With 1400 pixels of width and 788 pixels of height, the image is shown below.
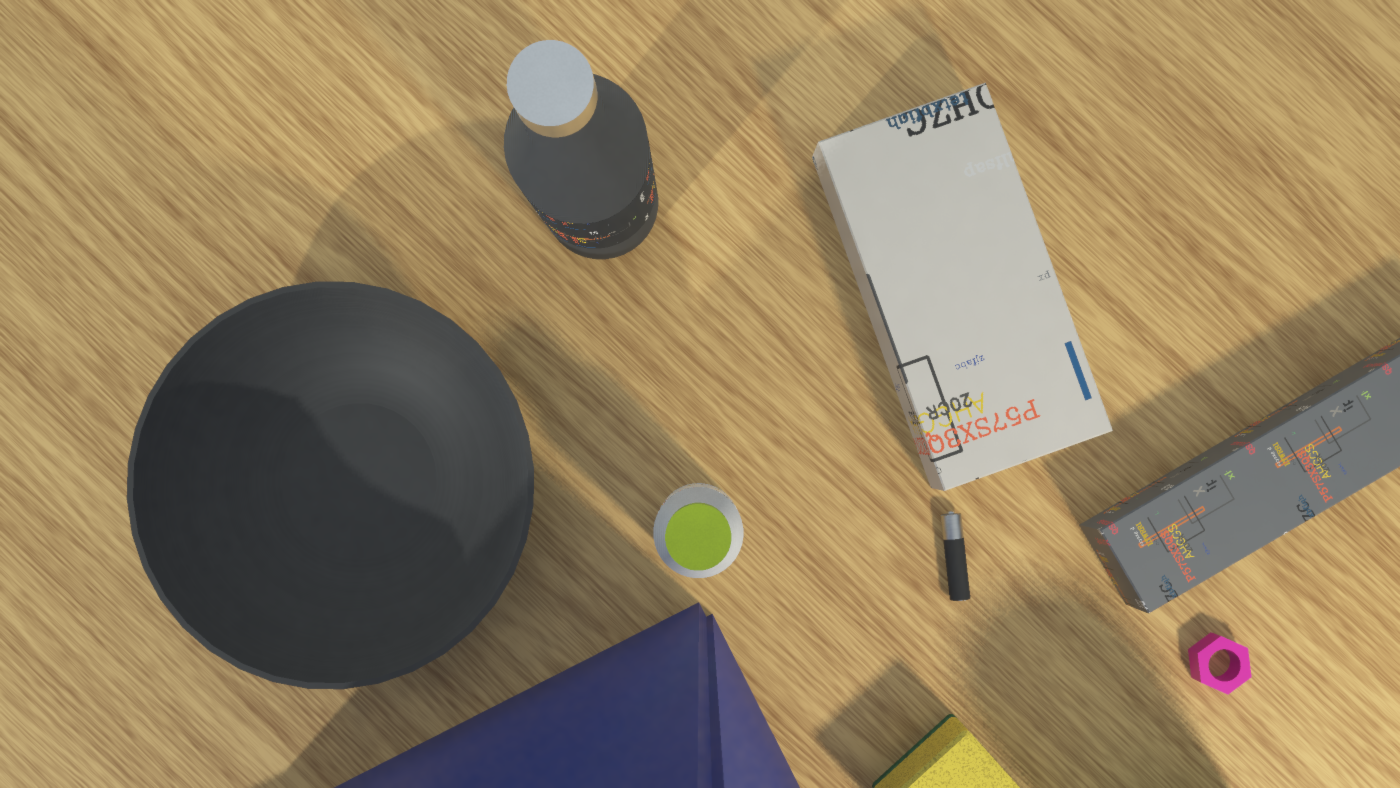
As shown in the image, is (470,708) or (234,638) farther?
(470,708)

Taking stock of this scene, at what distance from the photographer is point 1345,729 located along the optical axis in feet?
2.212

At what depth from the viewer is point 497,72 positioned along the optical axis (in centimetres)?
68.5

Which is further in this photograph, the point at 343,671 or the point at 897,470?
the point at 897,470

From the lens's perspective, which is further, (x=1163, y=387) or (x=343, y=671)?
(x=1163, y=387)

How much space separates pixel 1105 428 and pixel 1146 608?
90 millimetres

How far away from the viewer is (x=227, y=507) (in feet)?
2.177

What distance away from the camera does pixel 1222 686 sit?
0.661 metres

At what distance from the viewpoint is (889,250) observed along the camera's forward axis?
2.112 feet

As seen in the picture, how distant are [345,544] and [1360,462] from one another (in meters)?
0.508

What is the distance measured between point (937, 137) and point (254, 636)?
41.4 cm

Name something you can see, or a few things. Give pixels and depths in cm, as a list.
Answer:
- battery [955, 556]: 66.7 cm
- bowl [330, 485]: 67.4 cm

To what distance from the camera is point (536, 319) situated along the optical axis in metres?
0.681

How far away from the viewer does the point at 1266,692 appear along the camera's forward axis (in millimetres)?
675

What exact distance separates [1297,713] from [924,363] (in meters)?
0.269

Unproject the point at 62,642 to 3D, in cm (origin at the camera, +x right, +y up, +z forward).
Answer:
(-32.8, -12.8, 67.6)

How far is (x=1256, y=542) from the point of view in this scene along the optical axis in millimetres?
641

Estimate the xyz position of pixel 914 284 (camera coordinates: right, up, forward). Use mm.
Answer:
(105, 54, 643)
